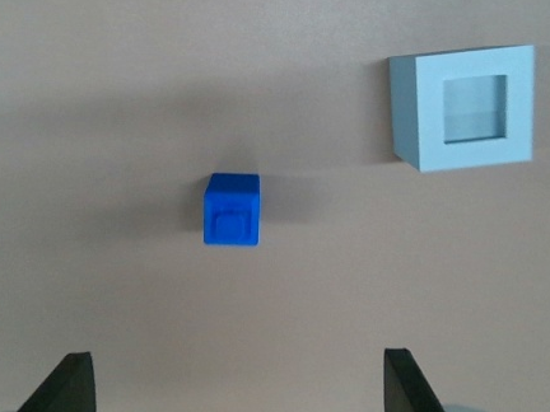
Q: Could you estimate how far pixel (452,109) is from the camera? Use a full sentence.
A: Pixel (452,109) lies at roughly 38.2 centimetres from the camera.
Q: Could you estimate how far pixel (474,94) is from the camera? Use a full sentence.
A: Pixel (474,94) lies at roughly 37.7 centimetres from the camera.
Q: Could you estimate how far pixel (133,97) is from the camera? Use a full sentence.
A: Pixel (133,97) lies at roughly 43.8 centimetres from the camera.
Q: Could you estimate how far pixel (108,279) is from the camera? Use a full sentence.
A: Pixel (108,279) lies at roughly 48.8 centimetres from the camera.
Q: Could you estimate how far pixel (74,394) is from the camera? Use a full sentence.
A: Pixel (74,394) lies at roughly 12.9 centimetres from the camera.
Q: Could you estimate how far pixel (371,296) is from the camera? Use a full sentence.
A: Pixel (371,296) lies at roughly 50.3 centimetres from the camera.
